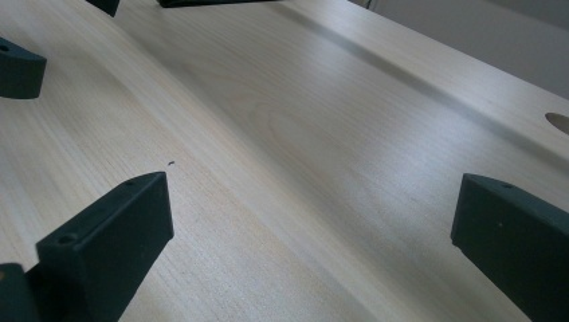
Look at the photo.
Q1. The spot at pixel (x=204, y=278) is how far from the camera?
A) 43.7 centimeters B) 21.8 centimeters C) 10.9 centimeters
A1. C

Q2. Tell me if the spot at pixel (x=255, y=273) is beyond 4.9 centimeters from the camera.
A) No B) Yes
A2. B

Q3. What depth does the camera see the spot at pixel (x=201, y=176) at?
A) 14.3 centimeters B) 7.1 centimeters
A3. A

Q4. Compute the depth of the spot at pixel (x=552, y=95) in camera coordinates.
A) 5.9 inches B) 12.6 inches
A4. B

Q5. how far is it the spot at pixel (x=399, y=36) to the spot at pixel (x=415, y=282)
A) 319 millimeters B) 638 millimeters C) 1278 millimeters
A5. A

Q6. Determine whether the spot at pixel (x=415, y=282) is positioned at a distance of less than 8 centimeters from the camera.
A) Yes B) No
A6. B

